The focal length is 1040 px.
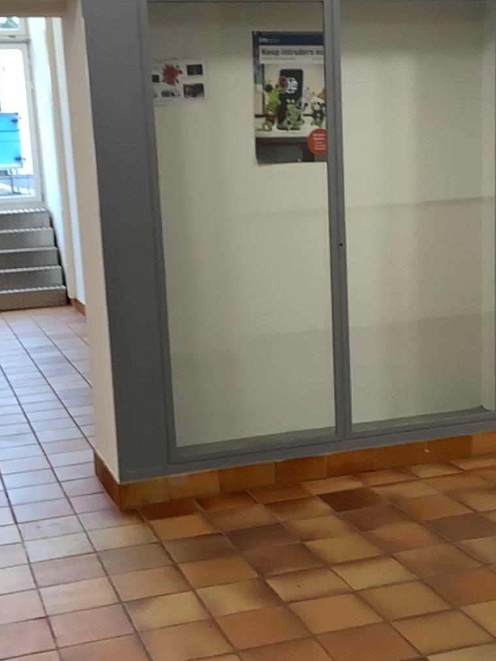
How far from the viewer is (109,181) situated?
4332 mm

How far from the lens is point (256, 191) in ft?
16.2

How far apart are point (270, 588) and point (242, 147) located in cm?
217

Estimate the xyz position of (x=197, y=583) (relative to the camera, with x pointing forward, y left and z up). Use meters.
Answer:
(3.68, 0.18, -0.90)

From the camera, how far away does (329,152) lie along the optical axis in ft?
15.0

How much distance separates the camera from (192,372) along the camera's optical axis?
4.94 m

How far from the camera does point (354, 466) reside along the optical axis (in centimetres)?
483

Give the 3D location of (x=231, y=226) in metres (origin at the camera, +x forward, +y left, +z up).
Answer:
(4.92, 0.08, 0.49)

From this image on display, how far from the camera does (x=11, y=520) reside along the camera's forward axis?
438cm

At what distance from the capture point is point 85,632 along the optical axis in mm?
3325

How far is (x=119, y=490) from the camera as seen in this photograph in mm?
4607

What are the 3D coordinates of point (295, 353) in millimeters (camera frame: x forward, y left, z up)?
(4971, -228, -110)

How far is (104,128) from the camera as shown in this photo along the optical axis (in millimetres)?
4288
